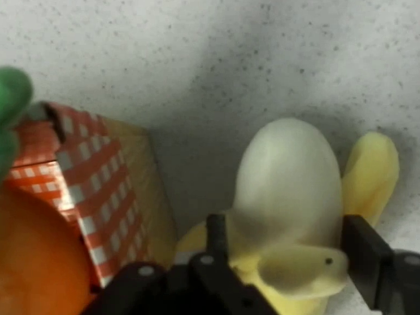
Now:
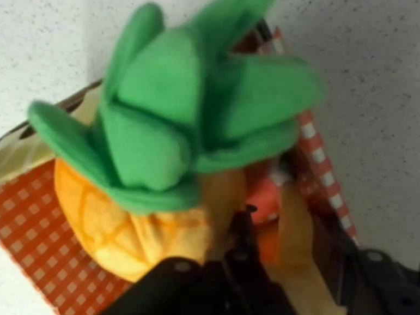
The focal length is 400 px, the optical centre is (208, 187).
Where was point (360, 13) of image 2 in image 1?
hidden
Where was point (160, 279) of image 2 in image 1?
on the gripper
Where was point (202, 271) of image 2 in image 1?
on the gripper
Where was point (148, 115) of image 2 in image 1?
out of view
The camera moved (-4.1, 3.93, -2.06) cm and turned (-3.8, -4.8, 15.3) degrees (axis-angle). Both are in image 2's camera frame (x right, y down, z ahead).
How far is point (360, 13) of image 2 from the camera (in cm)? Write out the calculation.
In image 1: hidden, so can't triangulate
Depth ≈ 21.1 cm
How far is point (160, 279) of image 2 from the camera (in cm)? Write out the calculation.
In image 1: it moves with the camera, so can't triangulate
Depth ≈ 11.3 cm
